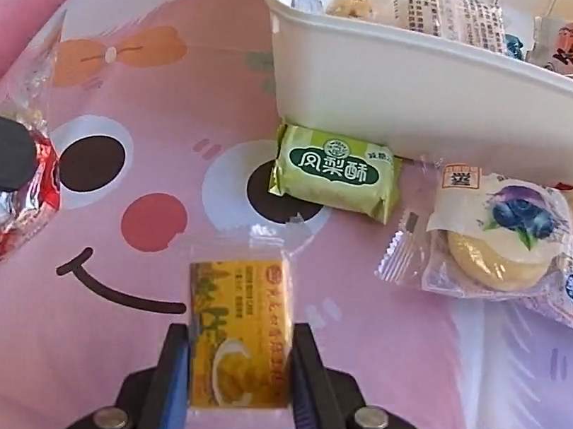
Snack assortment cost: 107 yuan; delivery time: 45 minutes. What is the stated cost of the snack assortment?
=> The stated cost of the snack assortment is 107 yuan.
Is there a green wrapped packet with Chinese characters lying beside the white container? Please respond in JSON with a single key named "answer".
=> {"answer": "yes"}
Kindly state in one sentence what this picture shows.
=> The picture shows a robotic or hand-held gripper at a small packaged item, with other wrapped snacks and a white container resting on a cartoon-patterned pink surface.
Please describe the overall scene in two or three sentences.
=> A gripper with dark fingers is at a yellow packet above a pink surface printed with a cartoon face. A green packet and a clear-wrapped round item with a blueberry picture lie near a white container that holds more wrapped items. Part of a shiny red wrapper is visible at the left edge.
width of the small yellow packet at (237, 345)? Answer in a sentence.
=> That'd be about 1.0 inches.
